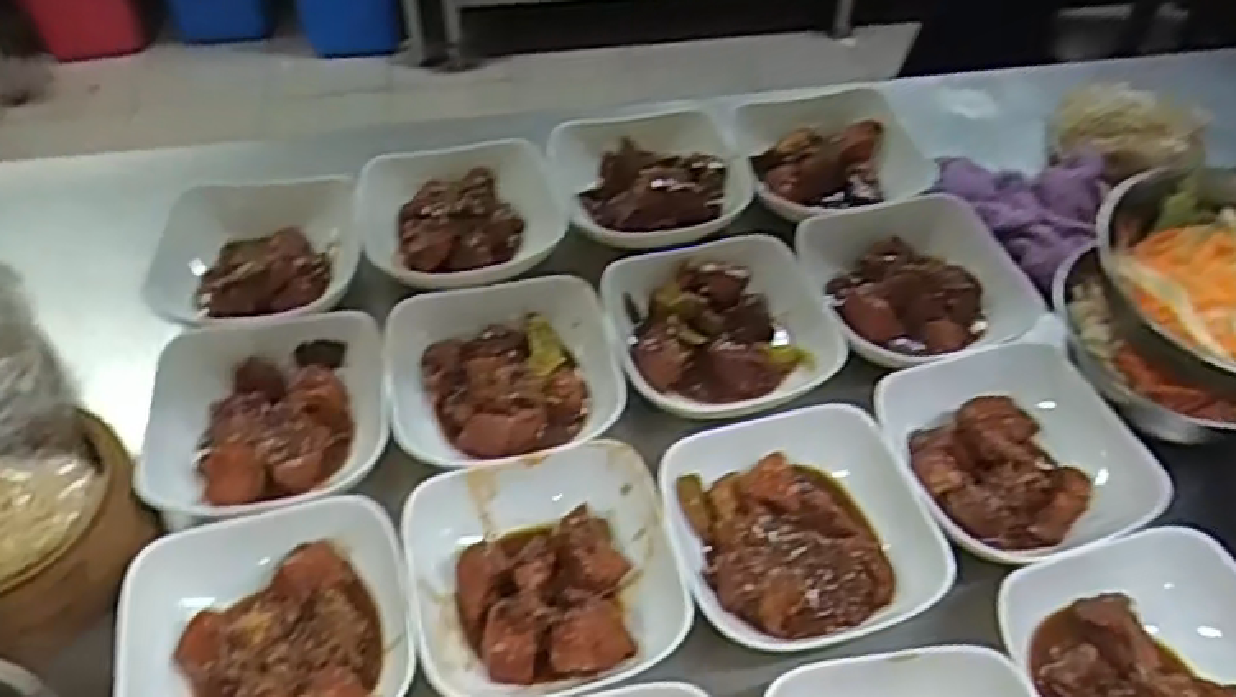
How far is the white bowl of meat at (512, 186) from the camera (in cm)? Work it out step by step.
Edge pixels: (358, 214), (568, 214)
True size: about 16.6 cm
Apparent size = 568 - 358 = 210 px
Focal length: about 980 px
Depth = focal length * true size / apparent size = 980 * 16.6 / 210 = 77.5 cm
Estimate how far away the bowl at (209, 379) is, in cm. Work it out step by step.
Edge pixels: (144, 431), (389, 431)
True size: about 15.9 cm
Apparent size = 389 - 144 = 245 px
Depth = focal length * true size / apparent size = 980 * 15.9 / 245 = 63.6 cm
